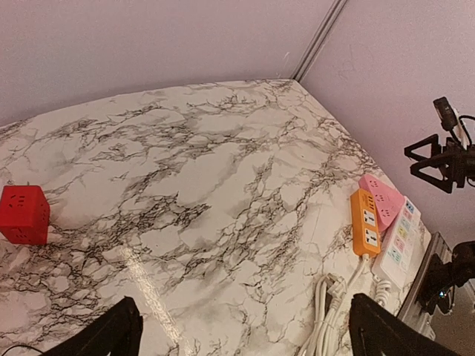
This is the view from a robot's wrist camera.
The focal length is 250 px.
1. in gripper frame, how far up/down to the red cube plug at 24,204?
down by 0.032 meters
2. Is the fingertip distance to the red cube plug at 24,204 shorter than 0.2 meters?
no
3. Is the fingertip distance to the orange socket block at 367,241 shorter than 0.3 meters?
no
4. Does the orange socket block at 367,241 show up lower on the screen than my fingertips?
no
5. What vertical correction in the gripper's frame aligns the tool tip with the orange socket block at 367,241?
down by 0.201 meters
